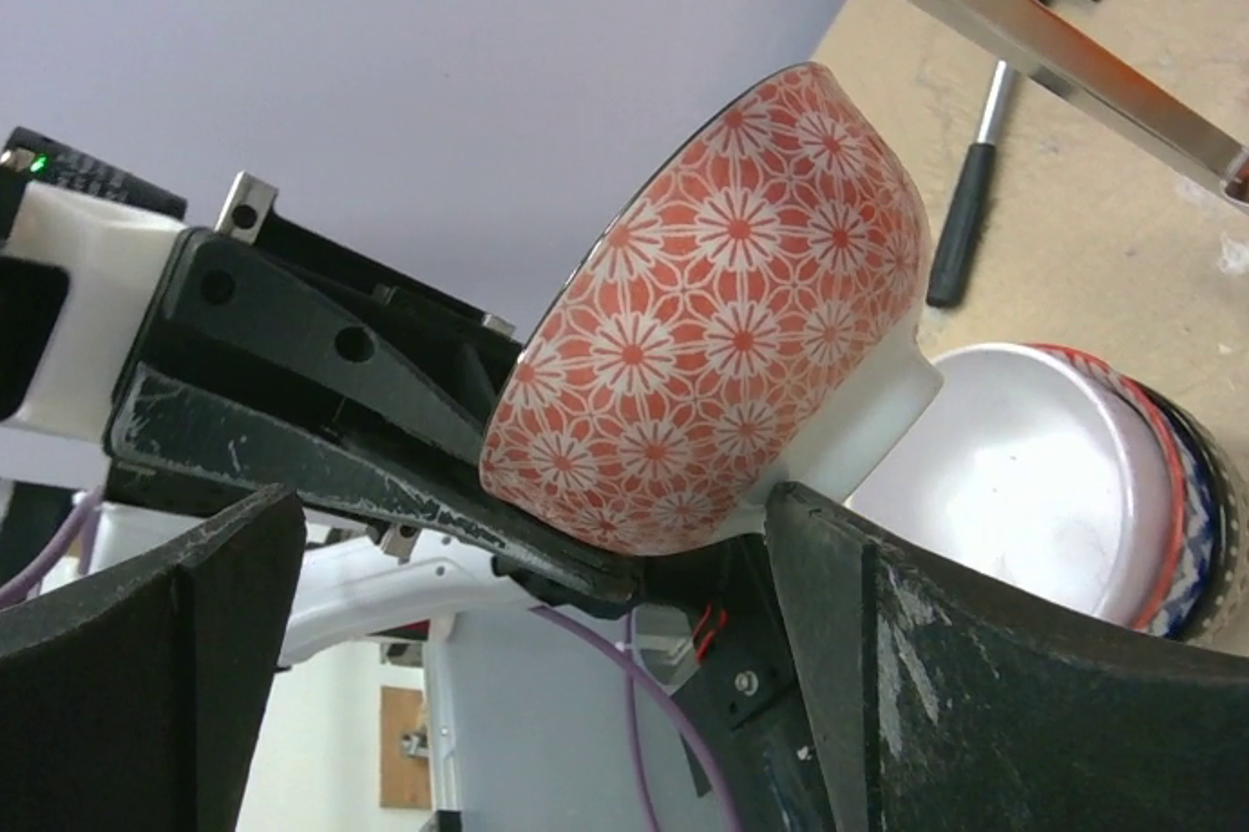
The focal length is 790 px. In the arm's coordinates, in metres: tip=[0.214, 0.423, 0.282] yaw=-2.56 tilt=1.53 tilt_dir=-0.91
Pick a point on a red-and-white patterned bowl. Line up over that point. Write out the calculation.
Red-and-white patterned bowl: pixel (721, 375)
Where the gripper would land: (613, 507)
Offset right in the picture ≈ 0.038 m
Offset up in the picture ≈ 0.007 m
Picture right, in the arm's axes = (cos(yaw), sin(yaw)) = (cos(-2.56), sin(-2.56)) = (-0.836, -0.549)
Picture up, in the arm's axes = (-sin(yaw), cos(yaw)) = (0.549, -0.836)
Move = offset right * picture right + offset up * picture up = 0.038 * (-0.836, -0.549) + 0.007 * (0.549, -0.836) = (-0.028, -0.027) m
Goal = tip + move = (0.214, 0.423) + (-0.028, -0.027) = (0.186, 0.396) m
Length of the move = sqrt((-0.028)^2 + (-0.027)^2) = 0.039 m
Lined up before the move (within 0.02 m)? 0.039 >= 0.02, so no
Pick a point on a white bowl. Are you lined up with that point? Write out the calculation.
White bowl: pixel (1020, 483)
Where the gripper would land: (613, 507)
Offset right in the picture ≈ -0.030 m (measured parallel to the ground, though from here the point appears right of the landing spot)
Offset up in the picture ≈ 0.063 m
Picture right, in the arm's axes = (cos(yaw), sin(yaw)) = (cos(-2.56), sin(-2.56)) = (-0.836, -0.549)
Picture up, in the arm's axes = (-sin(yaw), cos(yaw)) = (0.549, -0.836)
Move = offset right * picture right + offset up * picture up = -0.030 * (-0.836, -0.549) + 0.063 * (0.549, -0.836) = (0.060, -0.036) m
Goal = tip + move = (0.214, 0.423) + (0.060, -0.036) = (0.274, 0.387) m
Length of the move = sqrt(0.060^2 + (-0.036)^2) = 0.070 m
Lined up (within 0.02 m)? 0.070 >= 0.02, so no
